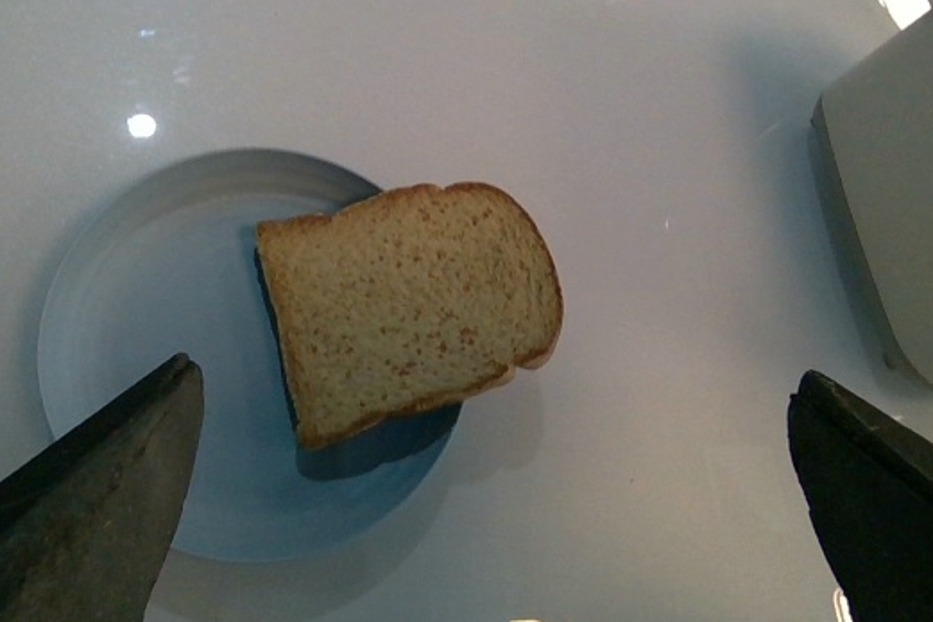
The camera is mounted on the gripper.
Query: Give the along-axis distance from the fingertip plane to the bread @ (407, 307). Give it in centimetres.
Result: 20.5 cm
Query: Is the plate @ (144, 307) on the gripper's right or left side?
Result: left
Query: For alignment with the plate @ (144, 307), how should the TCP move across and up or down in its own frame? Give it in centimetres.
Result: left 14.3 cm, then down 12.9 cm
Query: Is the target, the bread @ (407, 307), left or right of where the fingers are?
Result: left
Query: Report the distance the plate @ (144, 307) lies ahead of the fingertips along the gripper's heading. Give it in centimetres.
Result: 19.9 cm
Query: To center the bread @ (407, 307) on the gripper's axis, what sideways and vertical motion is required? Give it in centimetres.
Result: left 1.8 cm, then down 13.3 cm
